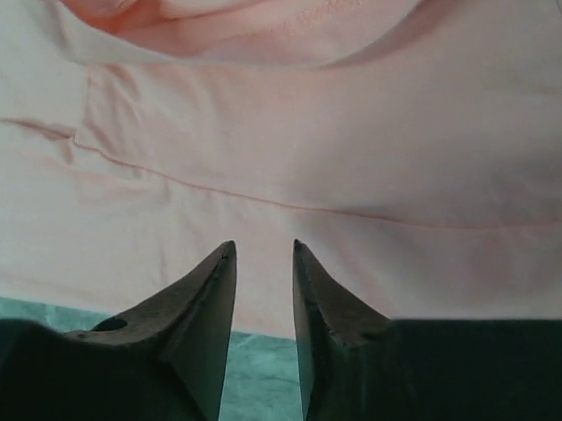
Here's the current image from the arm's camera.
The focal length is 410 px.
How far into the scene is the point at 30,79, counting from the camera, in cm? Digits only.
21.3
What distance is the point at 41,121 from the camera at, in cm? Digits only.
22.0
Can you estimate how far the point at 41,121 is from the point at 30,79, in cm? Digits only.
2.3
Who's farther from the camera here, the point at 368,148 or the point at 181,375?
point at 368,148
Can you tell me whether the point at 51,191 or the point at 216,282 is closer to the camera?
point at 216,282
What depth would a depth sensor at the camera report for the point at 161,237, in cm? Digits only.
21.8
